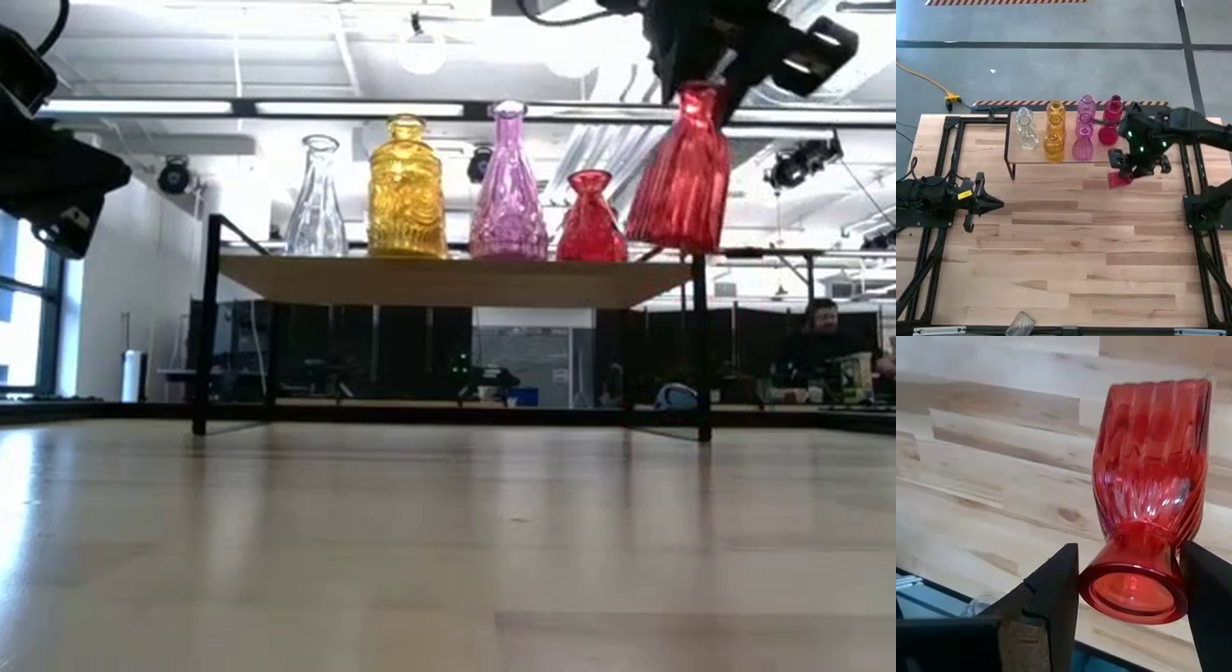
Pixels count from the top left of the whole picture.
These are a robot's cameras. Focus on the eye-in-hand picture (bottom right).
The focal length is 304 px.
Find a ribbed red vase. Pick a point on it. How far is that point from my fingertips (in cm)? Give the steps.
Where the fingertips would meet: at (1130, 556), depth ≈ 10.9 cm
Ribbed red vase: at (1151, 476), depth ≈ 10.7 cm
Forward = object depth − fingertip depth = 10.7 − 10.9 = -0.2 cm
Right of the fingertips ≈ 0.7 cm
Down from the fingertips ≈ -2.9 cm
Total distance = √(forward² + right² + down²) = √((-0.2)² + 0.7² + (-2.9)²) = 3.0 cm
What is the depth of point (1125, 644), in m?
0.486
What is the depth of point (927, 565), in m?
0.601
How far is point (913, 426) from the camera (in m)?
0.448
